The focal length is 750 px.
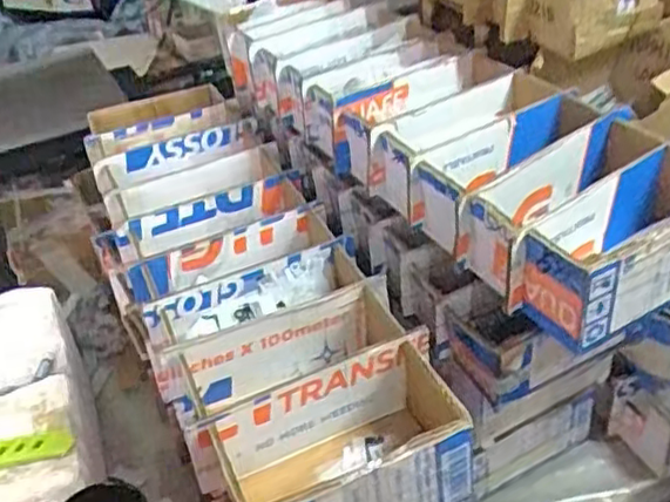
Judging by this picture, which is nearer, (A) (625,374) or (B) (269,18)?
(A) (625,374)

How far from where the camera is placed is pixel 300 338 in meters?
0.597

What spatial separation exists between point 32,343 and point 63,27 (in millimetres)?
1520

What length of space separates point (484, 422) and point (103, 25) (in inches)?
70.04

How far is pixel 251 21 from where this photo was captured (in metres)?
0.893

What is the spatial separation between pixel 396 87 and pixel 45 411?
1.426ft

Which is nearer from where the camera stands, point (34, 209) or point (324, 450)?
point (324, 450)

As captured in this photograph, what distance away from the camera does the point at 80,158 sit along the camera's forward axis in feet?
4.107

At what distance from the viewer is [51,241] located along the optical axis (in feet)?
4.019

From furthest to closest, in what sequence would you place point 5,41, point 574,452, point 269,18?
1. point 5,41
2. point 269,18
3. point 574,452

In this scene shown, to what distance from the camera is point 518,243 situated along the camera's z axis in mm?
487

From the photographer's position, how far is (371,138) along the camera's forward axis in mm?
626

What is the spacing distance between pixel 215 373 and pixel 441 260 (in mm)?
204

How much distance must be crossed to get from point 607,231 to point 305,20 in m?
0.468

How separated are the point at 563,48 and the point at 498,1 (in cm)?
8.3

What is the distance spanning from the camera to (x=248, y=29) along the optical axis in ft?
2.861

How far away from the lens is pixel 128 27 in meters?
2.047

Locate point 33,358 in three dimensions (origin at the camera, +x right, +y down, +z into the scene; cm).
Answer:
(-30.6, 10.9, 76.9)

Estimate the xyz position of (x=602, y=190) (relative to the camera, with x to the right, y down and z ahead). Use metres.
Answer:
(0.191, -0.043, 0.531)

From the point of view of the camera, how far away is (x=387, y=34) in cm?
78.7

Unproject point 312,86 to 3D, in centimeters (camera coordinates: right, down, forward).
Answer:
(-2.1, -15.9, 72.2)

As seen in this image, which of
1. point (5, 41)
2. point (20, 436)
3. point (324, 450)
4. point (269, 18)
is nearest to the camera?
point (324, 450)

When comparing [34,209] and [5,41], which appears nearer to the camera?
[34,209]
